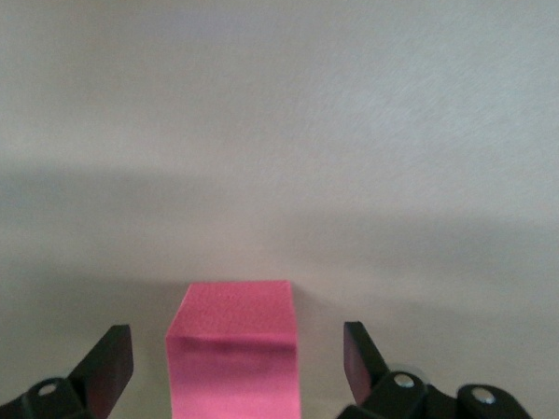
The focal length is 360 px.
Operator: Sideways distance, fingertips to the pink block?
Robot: Left: 2 mm.
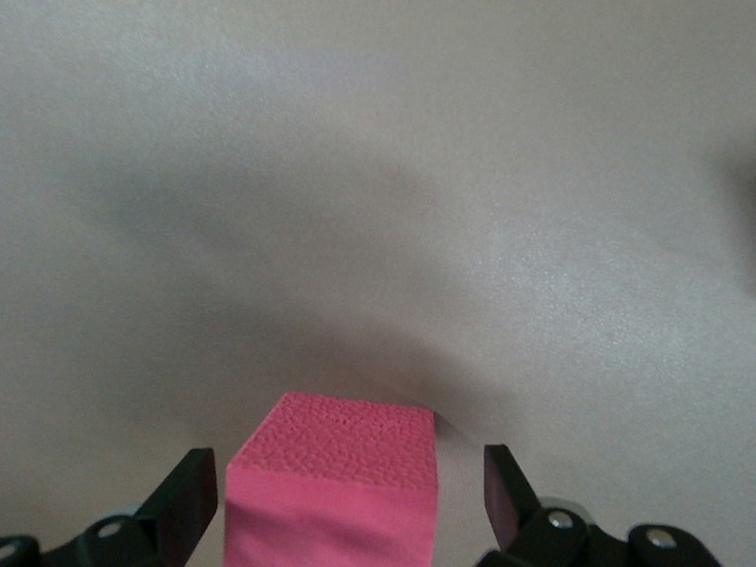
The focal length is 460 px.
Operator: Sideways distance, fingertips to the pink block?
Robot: Left: 3 mm.
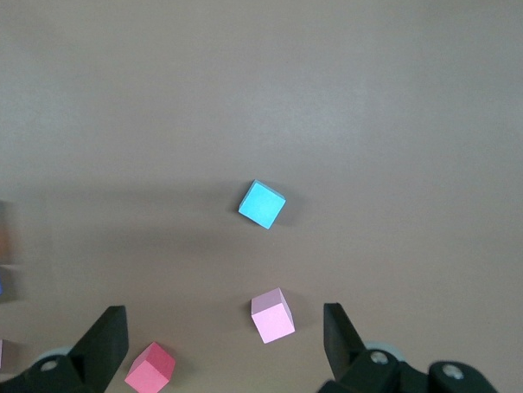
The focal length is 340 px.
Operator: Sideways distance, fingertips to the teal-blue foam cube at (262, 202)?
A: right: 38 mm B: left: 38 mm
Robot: A
